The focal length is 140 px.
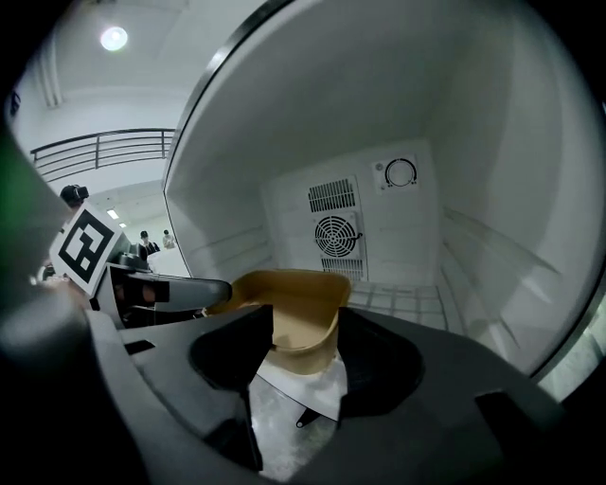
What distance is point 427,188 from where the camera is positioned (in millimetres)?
158

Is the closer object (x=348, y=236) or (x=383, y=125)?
(x=383, y=125)

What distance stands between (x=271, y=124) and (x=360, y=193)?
17.0 centimetres

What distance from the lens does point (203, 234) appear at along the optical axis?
9.05 inches

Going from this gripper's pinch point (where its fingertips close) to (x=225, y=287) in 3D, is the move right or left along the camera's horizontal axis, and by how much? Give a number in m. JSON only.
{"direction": "left", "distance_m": 0.076}

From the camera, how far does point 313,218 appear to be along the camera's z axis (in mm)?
281

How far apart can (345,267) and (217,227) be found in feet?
0.870

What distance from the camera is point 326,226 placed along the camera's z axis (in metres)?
0.261

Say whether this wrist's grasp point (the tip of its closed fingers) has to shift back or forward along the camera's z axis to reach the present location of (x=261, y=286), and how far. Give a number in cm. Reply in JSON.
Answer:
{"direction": "forward", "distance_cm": 7.6}

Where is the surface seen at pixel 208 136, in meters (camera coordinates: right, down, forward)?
(-0.078, -0.084, 0.089)

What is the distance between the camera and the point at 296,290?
0.525 feet

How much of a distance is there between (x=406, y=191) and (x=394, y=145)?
70 millimetres

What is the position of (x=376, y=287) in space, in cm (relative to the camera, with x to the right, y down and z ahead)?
(13.1, 8.6, 23.5)

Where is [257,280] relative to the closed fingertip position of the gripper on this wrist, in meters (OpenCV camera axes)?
(-0.055, 0.002, 0.075)

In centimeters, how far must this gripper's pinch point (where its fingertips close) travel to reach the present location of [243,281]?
9.4

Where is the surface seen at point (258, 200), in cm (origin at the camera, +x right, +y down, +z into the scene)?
(-10.9, -9.6, 33.2)

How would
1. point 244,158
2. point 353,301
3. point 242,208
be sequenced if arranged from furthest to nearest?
point 242,208
point 353,301
point 244,158

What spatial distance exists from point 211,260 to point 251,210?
142mm

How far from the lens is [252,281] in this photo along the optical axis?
0.178 metres

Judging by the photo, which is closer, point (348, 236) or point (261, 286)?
point (261, 286)

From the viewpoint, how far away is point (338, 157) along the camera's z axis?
8.43 inches

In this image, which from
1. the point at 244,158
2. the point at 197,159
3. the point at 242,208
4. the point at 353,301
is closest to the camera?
the point at 197,159

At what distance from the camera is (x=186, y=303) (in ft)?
0.353

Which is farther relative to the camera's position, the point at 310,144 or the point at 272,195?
the point at 272,195

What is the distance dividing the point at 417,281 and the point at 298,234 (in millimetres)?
252

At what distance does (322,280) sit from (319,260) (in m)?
0.166

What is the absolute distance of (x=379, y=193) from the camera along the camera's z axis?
0.203m
